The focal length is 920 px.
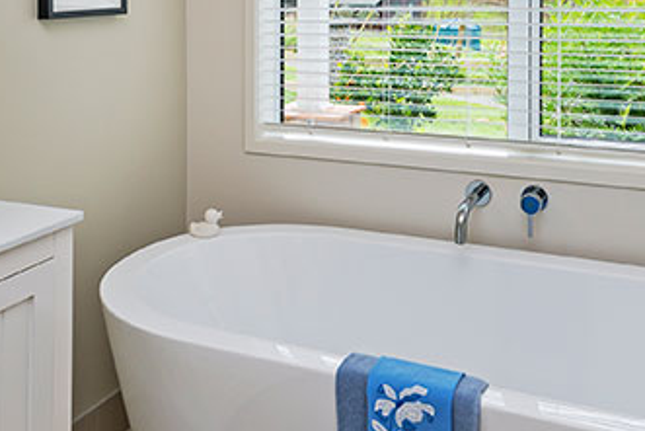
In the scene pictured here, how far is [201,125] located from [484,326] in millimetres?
1195

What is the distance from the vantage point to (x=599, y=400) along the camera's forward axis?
2555 mm

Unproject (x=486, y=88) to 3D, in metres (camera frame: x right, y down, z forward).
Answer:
(0.51, -0.40, 2.86)

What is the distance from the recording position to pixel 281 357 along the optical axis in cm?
194

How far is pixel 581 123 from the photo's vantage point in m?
2.75

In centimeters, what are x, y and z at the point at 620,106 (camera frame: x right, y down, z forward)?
(86, -32, 268)

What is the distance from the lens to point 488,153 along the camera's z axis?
2823 millimetres

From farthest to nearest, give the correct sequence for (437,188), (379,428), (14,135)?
1. (437,188)
2. (14,135)
3. (379,428)

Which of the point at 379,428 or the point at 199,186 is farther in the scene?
the point at 199,186

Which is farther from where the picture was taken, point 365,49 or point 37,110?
point 365,49

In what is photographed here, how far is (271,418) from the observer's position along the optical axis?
197 centimetres

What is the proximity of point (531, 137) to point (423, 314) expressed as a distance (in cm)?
63

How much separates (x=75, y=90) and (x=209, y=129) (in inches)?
25.3

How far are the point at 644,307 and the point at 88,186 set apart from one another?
5.23 ft

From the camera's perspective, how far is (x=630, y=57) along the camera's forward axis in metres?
2.64

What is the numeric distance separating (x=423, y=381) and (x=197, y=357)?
0.51 m

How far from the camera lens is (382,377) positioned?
1822 millimetres

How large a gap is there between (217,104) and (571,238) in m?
1.25

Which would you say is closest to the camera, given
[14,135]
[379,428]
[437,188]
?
[379,428]

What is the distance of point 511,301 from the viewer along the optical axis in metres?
2.63

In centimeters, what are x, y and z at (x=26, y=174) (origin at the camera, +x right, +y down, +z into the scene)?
(-81, -11, 248)

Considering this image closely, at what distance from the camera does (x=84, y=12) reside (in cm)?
259
